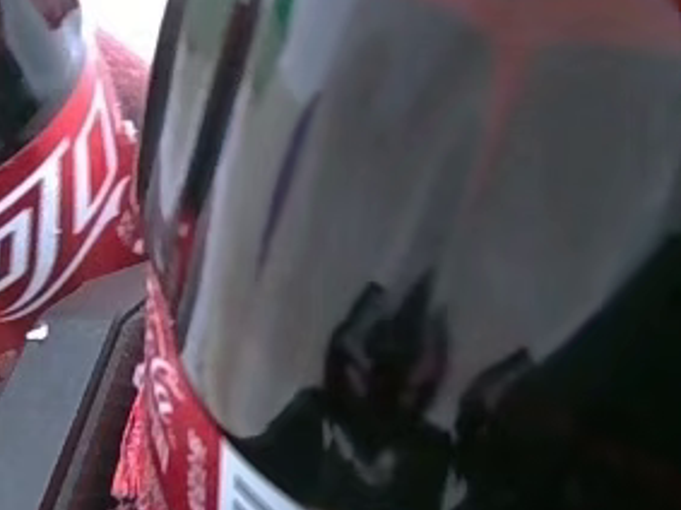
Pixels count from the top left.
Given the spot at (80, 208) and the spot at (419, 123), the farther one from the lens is the spot at (80, 208).
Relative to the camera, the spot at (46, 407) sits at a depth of 7 centimetres.
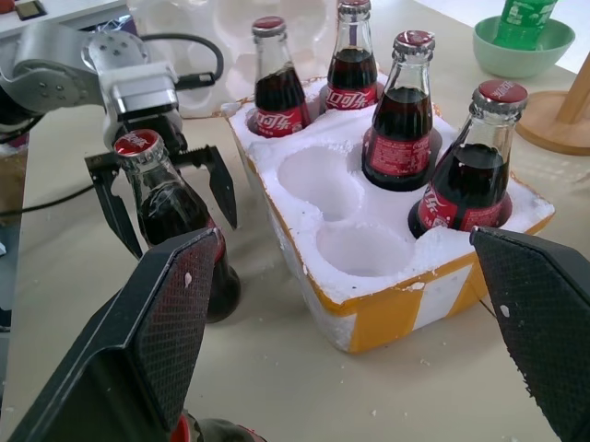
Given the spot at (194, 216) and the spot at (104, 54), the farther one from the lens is the spot at (104, 54).
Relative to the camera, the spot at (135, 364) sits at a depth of 6 centimetres.
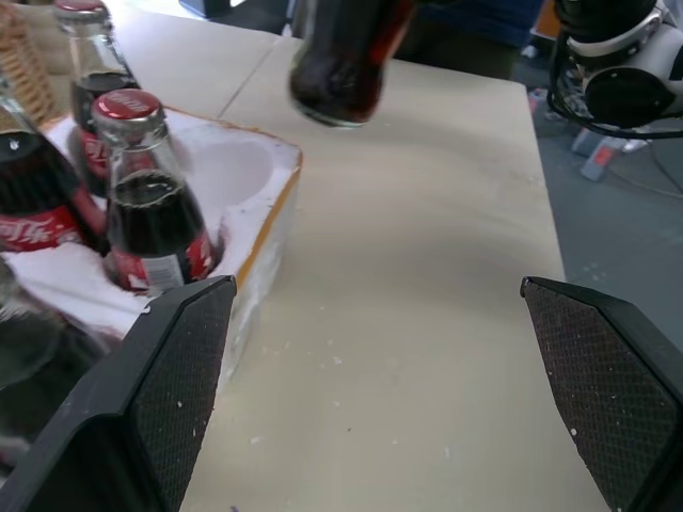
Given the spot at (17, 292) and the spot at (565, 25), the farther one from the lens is the spot at (565, 25).
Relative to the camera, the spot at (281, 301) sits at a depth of 33 centimetres.
